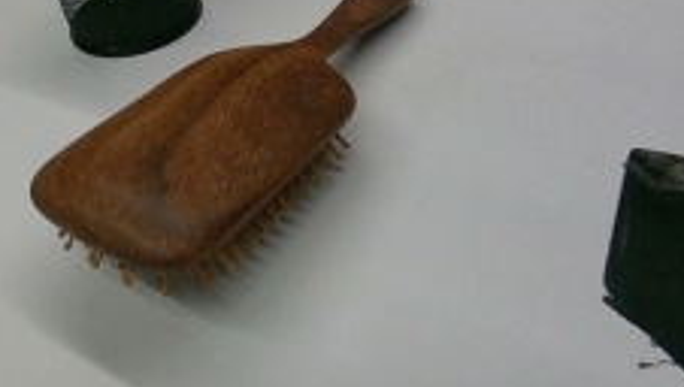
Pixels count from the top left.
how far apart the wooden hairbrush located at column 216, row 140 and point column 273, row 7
0.170 m
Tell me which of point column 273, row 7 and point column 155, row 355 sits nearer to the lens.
Point column 155, row 355
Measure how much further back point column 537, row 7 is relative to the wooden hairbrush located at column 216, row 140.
0.121 m
